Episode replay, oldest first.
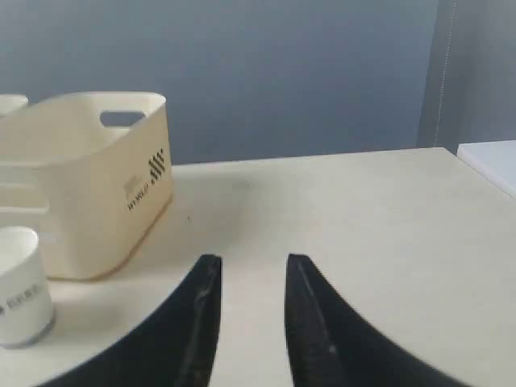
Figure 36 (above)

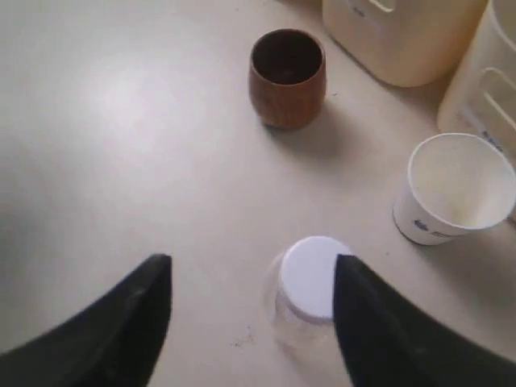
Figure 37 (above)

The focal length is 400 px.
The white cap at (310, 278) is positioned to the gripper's right.
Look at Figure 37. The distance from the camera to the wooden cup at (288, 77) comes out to 401 millimetres.
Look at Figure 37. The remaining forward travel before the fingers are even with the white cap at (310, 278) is 60 millimetres.
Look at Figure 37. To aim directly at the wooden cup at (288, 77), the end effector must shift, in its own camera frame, up.
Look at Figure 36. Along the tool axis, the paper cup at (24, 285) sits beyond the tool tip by 190 millimetres.
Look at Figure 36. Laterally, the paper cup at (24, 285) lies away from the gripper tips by 197 millimetres to the left.
